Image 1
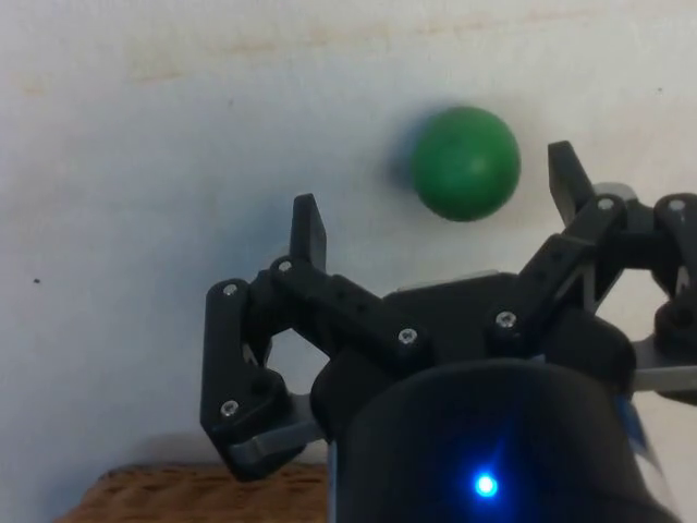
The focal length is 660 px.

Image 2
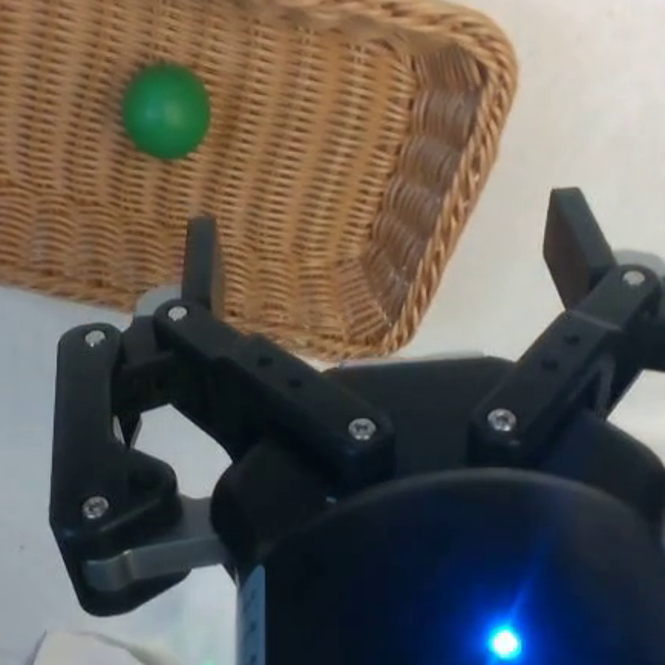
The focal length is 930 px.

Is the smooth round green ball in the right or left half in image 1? right
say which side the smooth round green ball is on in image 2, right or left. left
